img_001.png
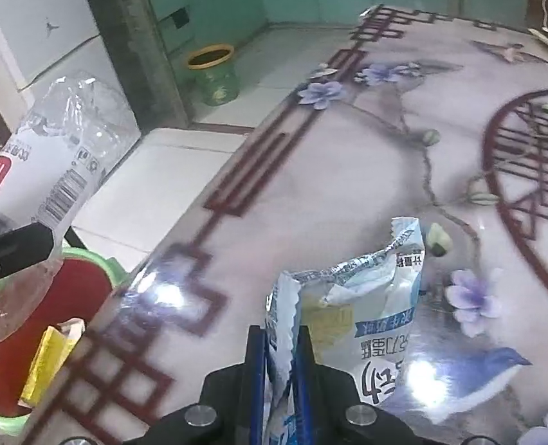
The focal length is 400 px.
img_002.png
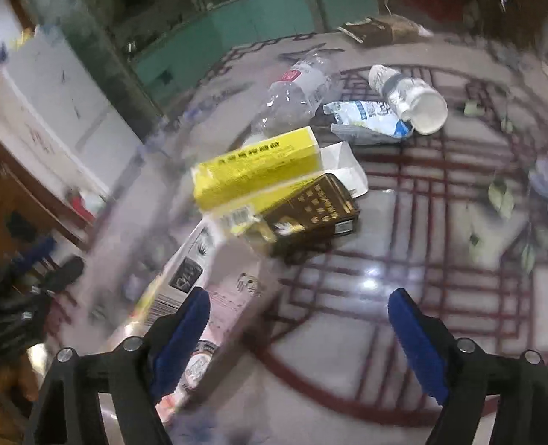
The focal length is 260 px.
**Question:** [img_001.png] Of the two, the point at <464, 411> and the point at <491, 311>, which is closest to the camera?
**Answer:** the point at <464, 411>

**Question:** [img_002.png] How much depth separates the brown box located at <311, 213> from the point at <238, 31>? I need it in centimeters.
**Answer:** 195.6 centimetres

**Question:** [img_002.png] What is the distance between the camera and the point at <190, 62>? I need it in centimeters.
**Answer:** 199.5 centimetres

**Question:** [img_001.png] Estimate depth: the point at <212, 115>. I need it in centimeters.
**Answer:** 196.6 centimetres

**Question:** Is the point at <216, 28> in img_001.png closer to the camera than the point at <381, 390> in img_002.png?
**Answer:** nope

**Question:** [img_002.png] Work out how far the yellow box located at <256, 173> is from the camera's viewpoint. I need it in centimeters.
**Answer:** 20.9 centimetres

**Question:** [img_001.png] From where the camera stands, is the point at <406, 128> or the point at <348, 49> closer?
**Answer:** the point at <406, 128>

